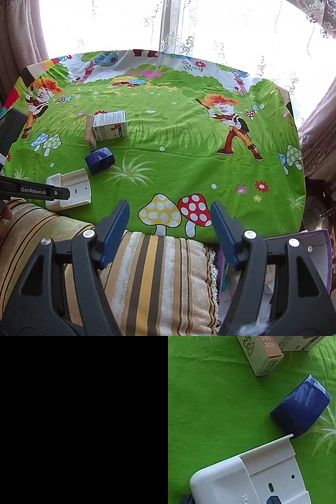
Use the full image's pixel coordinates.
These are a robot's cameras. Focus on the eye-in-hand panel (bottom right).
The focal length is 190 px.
What's the depth to the white holder at column 249, row 502 (m)? Roughly is fine.
Answer:
0.11
For this image, determine the depth of the spot at pixel column 304, row 418. Use m. Roughly is fine.
Answer:
0.14
How far is the white holder at column 249, row 502 to the blue box at column 300, row 406 (m)? Roughly is fine.
Answer:
0.08
What's the distance from my viewpoint to the blue box at column 300, row 406 (m)? Roughly is fine.
Answer:
0.14
